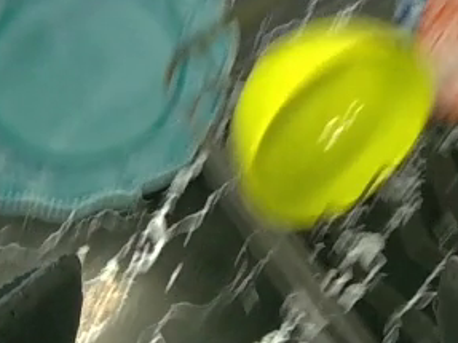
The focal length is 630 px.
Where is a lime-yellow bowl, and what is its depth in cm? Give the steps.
Pixel: (337, 99)
Endpoints: (245, 195), (406, 34)
Apparent span = √((406 - 245)² + (195 - 34)²) = 228 px
Actual span ≈ 10.5 cm
Distance = focal length × actual span / apparent span = 630 × 10.5 / 228 = 29.0 cm
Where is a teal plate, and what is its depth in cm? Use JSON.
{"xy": [53, 39], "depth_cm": 41.5}
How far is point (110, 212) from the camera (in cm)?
39.0
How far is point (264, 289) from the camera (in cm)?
37.5
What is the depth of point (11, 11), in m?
0.42
